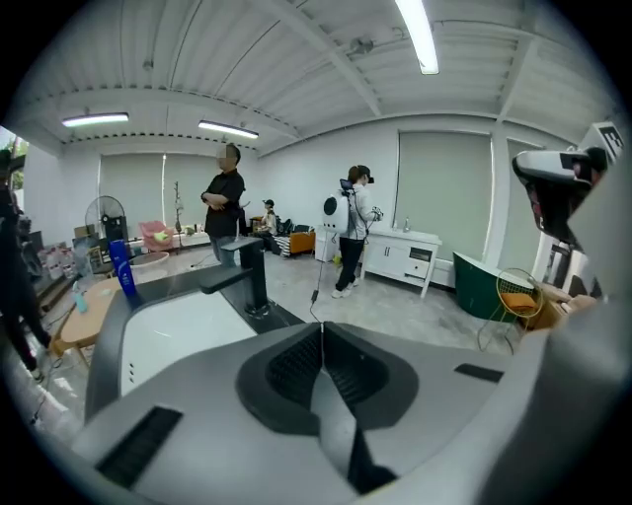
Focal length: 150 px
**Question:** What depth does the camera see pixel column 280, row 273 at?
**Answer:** Approx. 2313 millimeters.

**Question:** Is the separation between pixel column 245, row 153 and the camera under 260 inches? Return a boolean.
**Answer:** True

